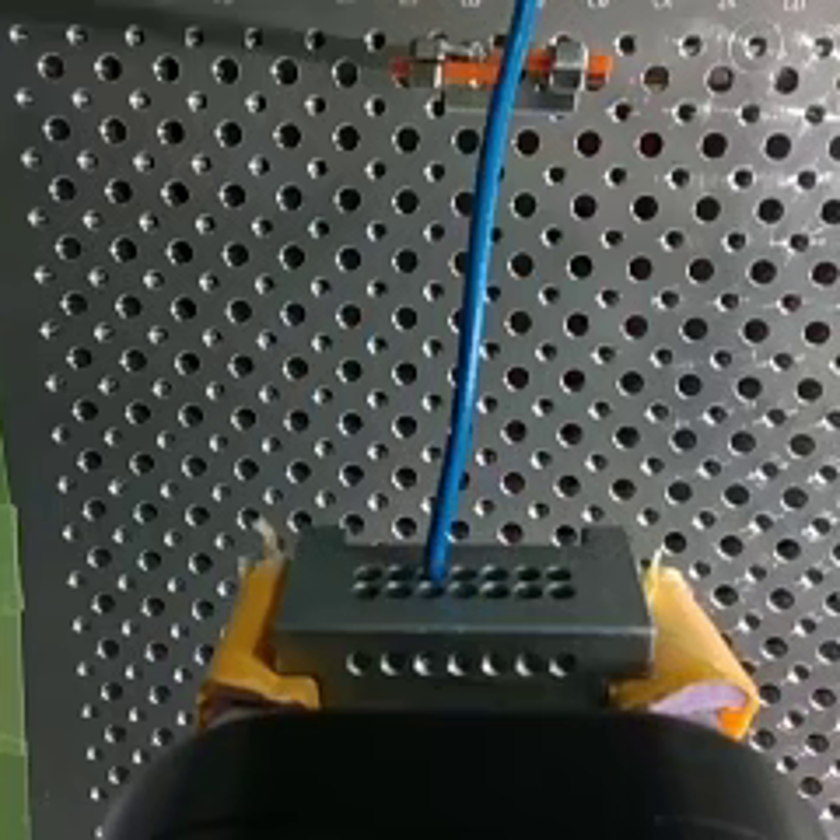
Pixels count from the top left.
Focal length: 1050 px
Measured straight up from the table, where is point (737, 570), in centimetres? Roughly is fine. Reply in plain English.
It's 0 cm up.
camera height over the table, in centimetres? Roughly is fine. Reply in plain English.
It's 36 cm up.
